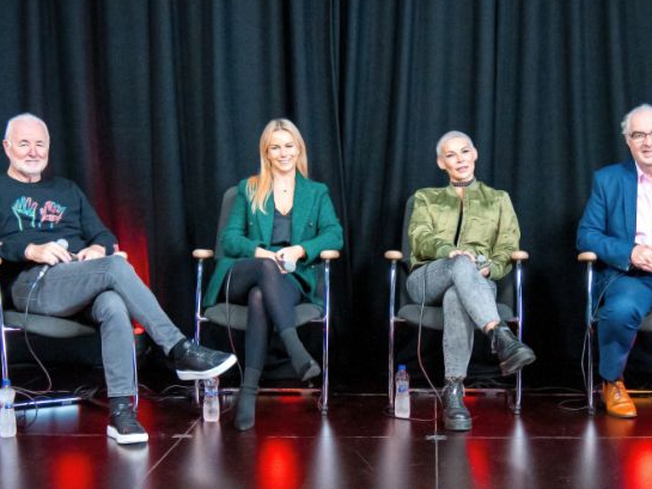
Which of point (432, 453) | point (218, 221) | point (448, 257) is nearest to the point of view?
point (432, 453)

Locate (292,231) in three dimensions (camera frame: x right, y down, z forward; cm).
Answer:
(-14, -5, 477)

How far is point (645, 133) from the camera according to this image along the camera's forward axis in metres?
4.59

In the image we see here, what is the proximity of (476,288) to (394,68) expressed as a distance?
1577 mm

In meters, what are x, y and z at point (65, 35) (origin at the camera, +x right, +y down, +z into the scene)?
(-1.25, -1.01, 5.67)

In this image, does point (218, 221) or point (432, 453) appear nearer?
point (432, 453)

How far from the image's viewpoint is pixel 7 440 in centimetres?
412

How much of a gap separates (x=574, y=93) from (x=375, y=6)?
1058 mm

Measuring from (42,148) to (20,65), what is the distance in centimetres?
124

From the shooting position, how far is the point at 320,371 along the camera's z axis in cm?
428

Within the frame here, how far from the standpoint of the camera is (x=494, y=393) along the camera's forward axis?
16.0 feet

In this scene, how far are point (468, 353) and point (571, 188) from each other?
1500 millimetres

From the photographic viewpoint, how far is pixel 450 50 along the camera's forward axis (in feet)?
18.1

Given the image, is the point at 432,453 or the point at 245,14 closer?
the point at 432,453

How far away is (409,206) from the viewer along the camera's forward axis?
4.90 m

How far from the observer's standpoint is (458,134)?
4834 mm

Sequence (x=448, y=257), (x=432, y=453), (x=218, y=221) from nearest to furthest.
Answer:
(x=432, y=453)
(x=448, y=257)
(x=218, y=221)

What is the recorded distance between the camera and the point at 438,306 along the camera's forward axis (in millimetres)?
4510

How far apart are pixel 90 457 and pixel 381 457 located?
3.20ft

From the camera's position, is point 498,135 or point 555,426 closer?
point 555,426

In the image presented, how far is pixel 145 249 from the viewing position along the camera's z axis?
18.7 feet

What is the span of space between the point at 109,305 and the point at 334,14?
2.03m

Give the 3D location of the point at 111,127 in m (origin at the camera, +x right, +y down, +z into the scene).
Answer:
(-1.04, -0.57, 5.68)
